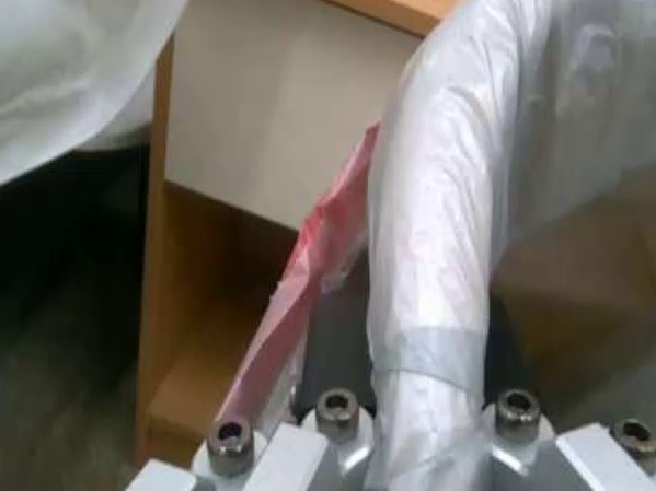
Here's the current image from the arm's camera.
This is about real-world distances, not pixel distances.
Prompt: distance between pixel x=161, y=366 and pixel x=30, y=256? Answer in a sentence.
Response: Pixel x=161, y=366 and pixel x=30, y=256 sit about 17.0 cm from each other.

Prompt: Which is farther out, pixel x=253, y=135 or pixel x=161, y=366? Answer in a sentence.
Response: When pixel x=253, y=135 and pixel x=161, y=366 are compared by camera distance, the farther is pixel x=161, y=366.

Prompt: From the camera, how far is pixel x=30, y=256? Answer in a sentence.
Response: The z-distance from the camera to pixel x=30, y=256 is 49.4 cm.

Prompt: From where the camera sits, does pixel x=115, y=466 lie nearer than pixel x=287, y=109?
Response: no

